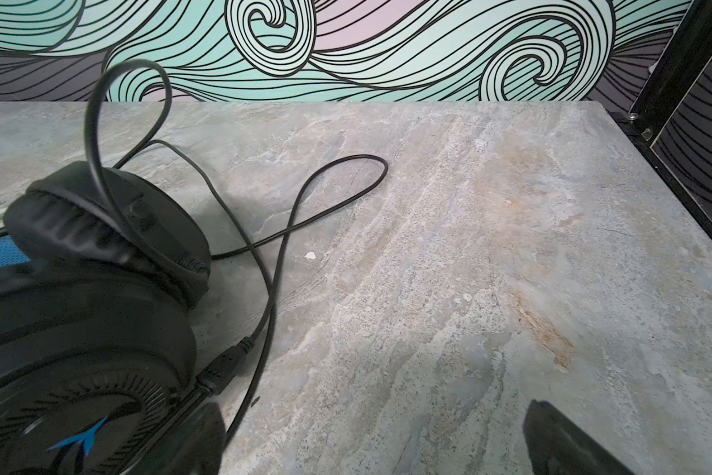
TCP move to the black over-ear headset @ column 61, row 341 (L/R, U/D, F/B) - Left: 11 centimetres / up: 1 centimetre / forward: 2 centimetres
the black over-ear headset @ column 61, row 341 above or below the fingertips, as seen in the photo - Above
